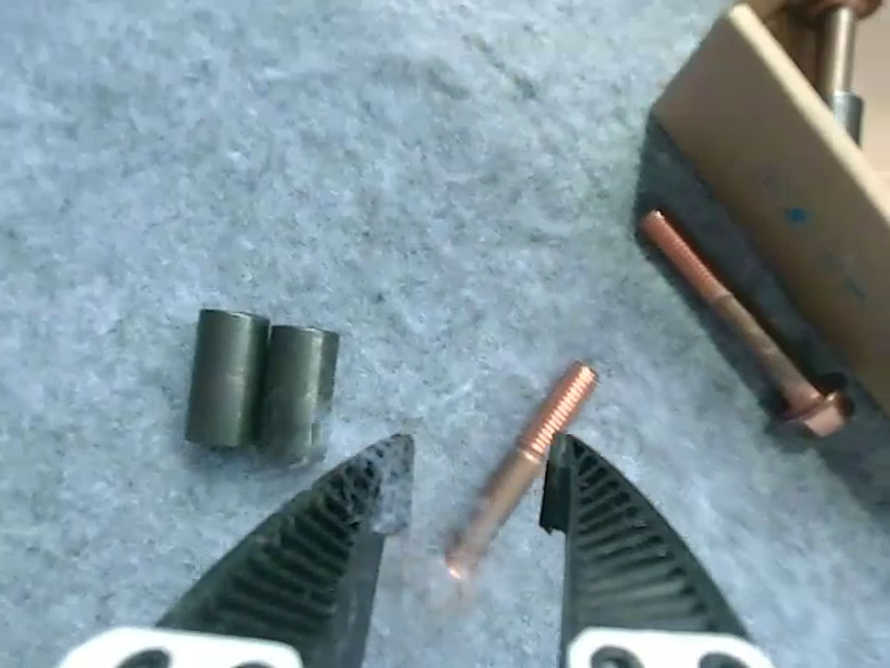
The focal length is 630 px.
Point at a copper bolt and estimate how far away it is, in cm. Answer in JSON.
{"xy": [522, 465], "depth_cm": 16.7}
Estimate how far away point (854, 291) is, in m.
0.156
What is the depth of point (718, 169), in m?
0.172
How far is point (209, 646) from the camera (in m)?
0.072
